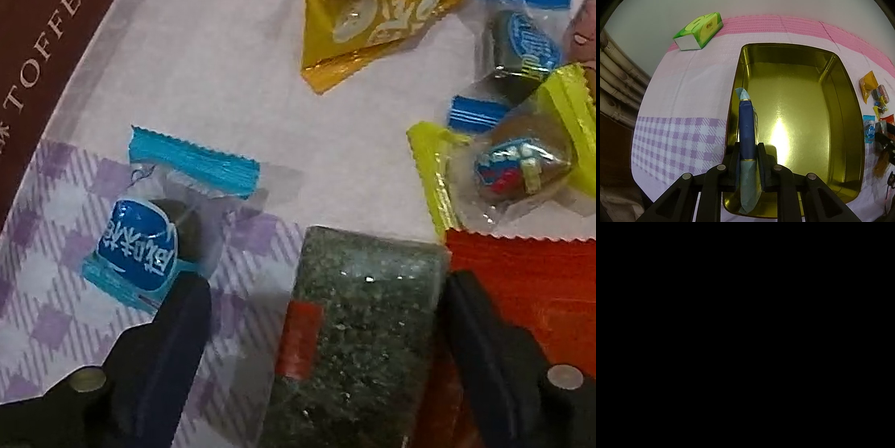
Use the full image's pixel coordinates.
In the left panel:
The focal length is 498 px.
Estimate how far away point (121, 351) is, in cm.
8.3
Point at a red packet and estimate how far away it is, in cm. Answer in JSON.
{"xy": [579, 307], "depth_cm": 10.5}
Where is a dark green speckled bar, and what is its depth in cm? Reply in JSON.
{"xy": [357, 347], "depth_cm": 10.9}
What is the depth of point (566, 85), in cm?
13.6
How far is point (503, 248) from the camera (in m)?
0.123
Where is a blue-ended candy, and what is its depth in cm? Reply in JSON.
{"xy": [160, 227], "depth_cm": 12.4}
